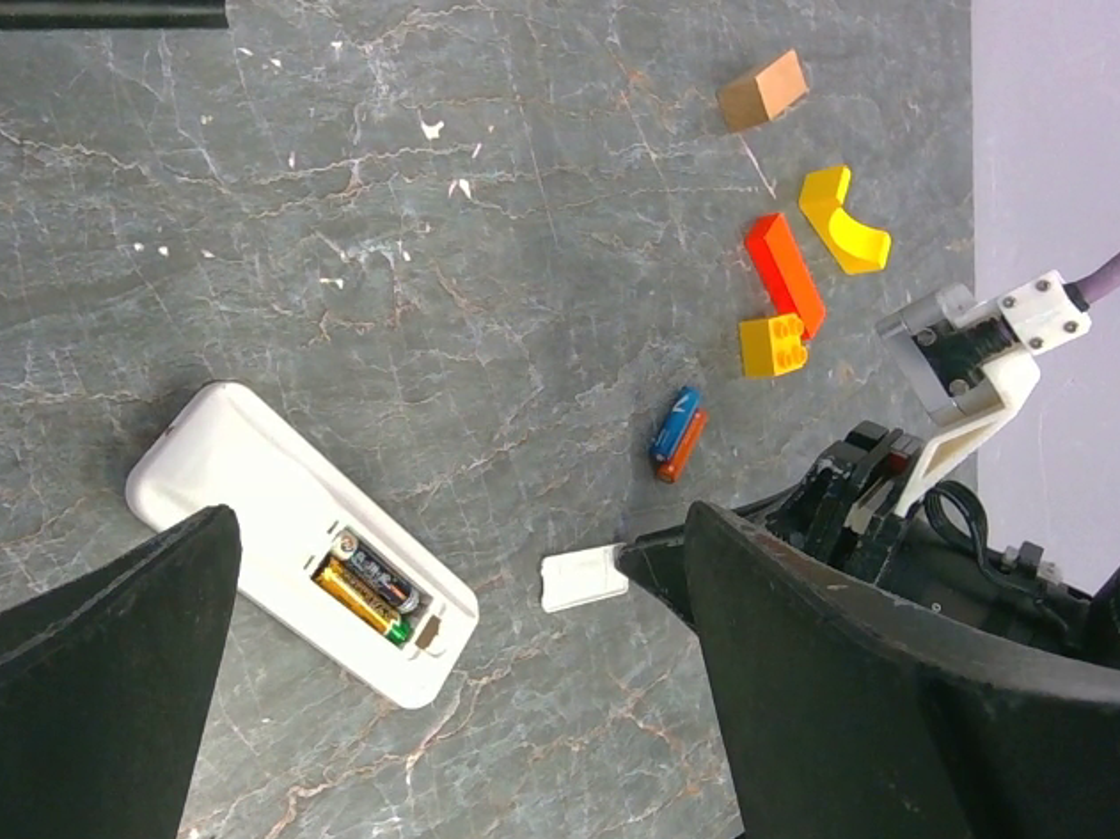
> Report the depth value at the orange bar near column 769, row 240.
42.8 cm
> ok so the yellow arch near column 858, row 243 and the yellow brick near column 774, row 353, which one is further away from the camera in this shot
the yellow arch
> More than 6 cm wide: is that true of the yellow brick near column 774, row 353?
no
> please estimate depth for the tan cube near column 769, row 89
40.6 cm
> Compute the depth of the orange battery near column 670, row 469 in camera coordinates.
37.6 cm
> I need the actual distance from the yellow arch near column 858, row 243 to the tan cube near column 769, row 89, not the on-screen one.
14.0 cm
